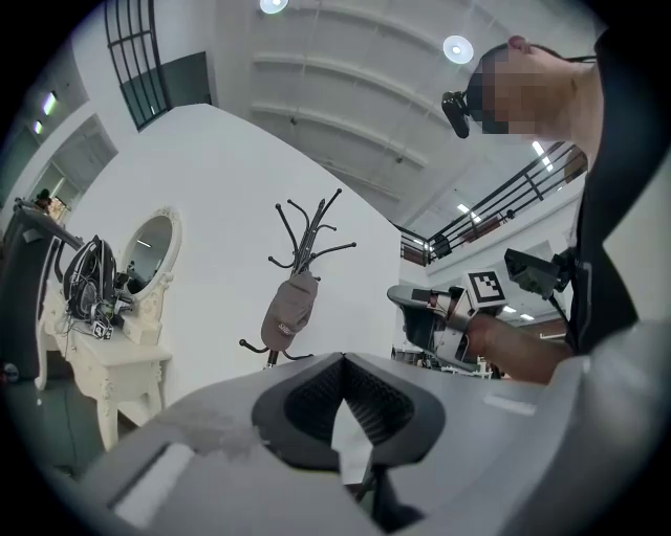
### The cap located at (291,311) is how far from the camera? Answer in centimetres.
43.7 cm

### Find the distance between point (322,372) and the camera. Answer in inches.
3.2 in

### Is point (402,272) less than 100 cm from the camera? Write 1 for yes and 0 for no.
0

